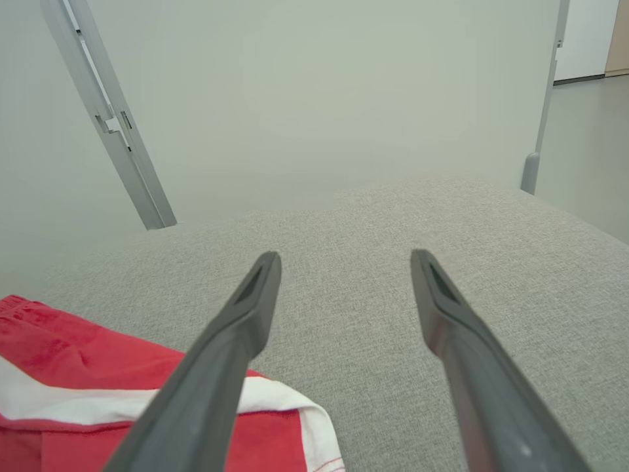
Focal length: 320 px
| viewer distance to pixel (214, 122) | 697 mm. |
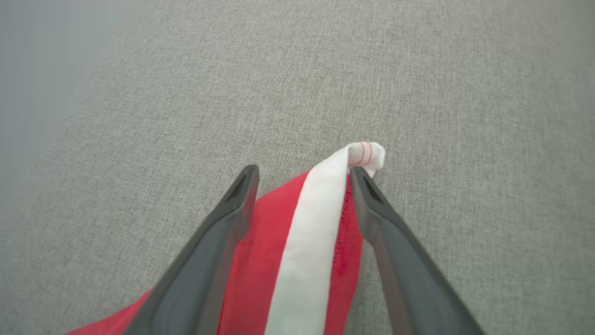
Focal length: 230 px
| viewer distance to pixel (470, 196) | 121 mm. |
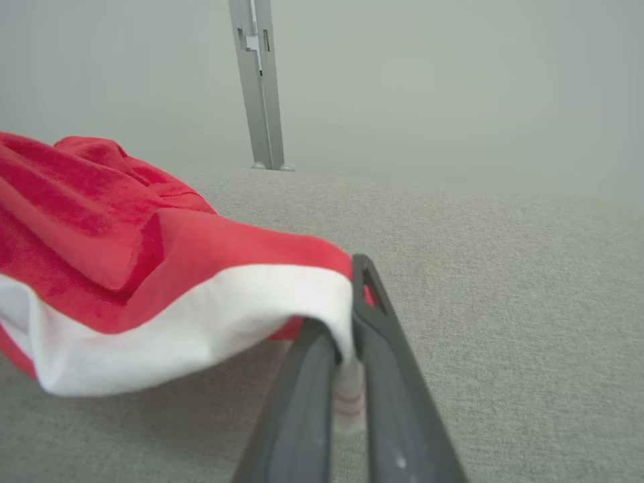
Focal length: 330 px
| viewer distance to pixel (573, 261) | 278 mm. |
